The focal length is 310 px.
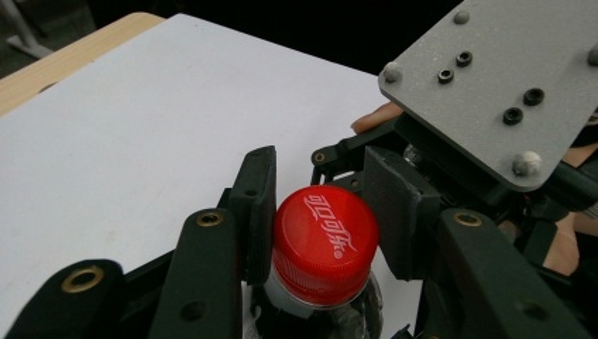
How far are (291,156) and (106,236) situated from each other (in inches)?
8.00

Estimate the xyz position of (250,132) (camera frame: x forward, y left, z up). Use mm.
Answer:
(381, 61, 47)

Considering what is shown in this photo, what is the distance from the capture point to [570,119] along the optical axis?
0.087 metres

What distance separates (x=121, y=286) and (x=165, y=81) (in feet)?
1.350

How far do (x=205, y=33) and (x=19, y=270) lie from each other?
406 millimetres

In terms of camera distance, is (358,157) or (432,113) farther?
(358,157)

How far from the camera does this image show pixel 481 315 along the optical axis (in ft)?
0.176

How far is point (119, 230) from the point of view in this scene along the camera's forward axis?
0.283 metres

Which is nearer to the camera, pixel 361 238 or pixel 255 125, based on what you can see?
pixel 361 238

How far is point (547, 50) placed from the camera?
0.311ft

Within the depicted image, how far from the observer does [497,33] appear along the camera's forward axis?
10.1 cm

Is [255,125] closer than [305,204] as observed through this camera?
No

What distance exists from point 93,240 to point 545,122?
0.327m

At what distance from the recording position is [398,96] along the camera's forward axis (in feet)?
0.357

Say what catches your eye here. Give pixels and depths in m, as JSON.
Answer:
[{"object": "red screw cap", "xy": [325, 240], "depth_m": 0.087}]

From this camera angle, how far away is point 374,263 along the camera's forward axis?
294 mm

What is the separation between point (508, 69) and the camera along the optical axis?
0.315 feet

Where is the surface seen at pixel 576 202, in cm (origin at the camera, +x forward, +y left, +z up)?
(11.5, -10.5, -1.2)
